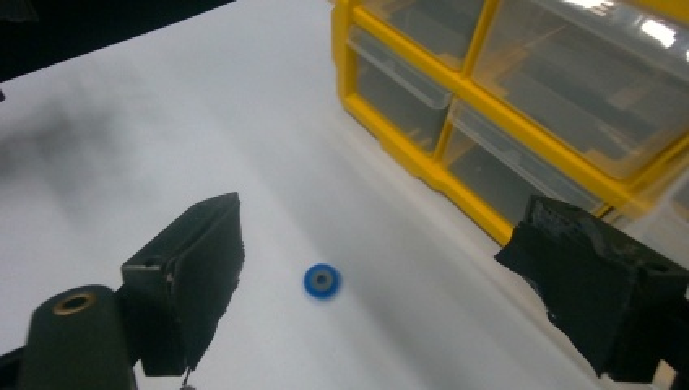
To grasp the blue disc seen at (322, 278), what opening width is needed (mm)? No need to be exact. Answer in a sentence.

The breadth of the blue disc seen at (322, 278) is about 28 mm.

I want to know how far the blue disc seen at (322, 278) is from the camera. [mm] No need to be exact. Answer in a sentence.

The image puts the blue disc seen at (322, 278) at a depth of 289 mm.

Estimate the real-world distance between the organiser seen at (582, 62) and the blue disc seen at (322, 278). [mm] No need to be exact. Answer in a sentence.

From the organiser seen at (582, 62) to the blue disc seen at (322, 278) it is 225 mm.

